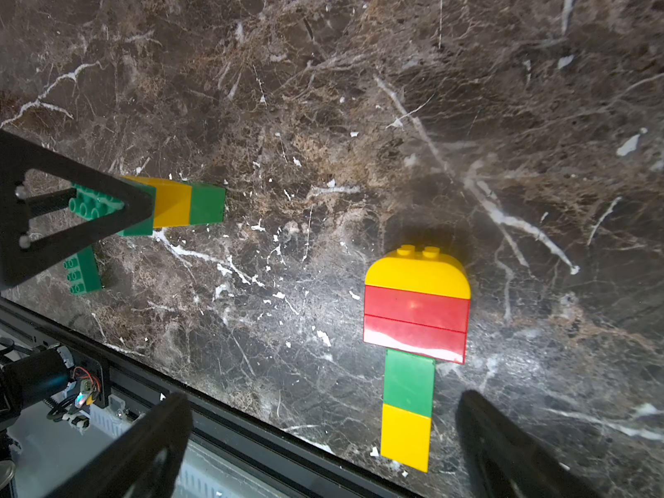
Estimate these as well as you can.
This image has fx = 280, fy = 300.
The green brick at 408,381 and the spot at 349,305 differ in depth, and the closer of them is the green brick at 408,381.
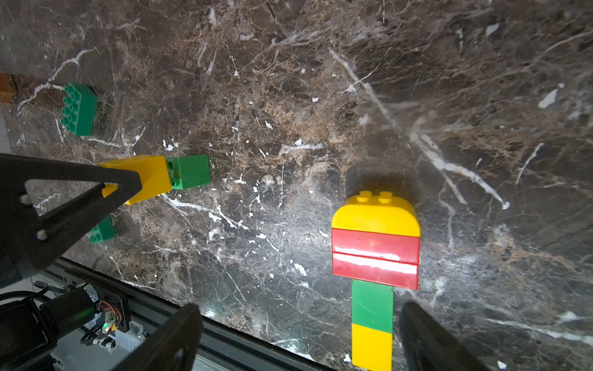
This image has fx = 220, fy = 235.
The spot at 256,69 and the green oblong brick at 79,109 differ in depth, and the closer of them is the spot at 256,69.
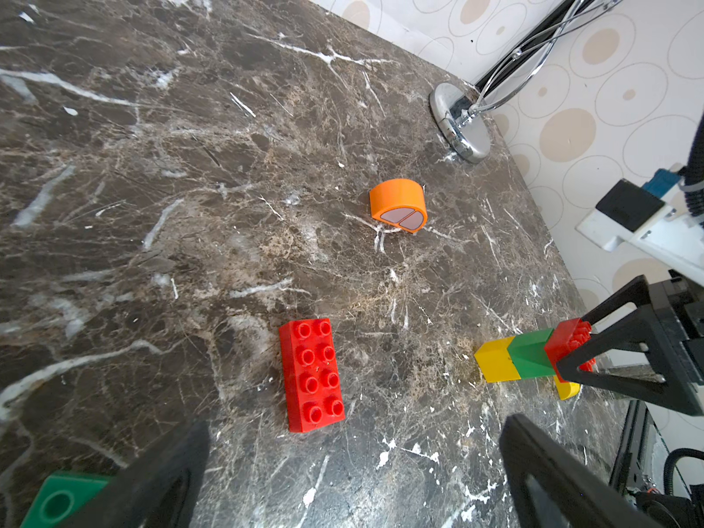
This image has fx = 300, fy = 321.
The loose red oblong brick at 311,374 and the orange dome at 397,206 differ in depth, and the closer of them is the loose red oblong brick.
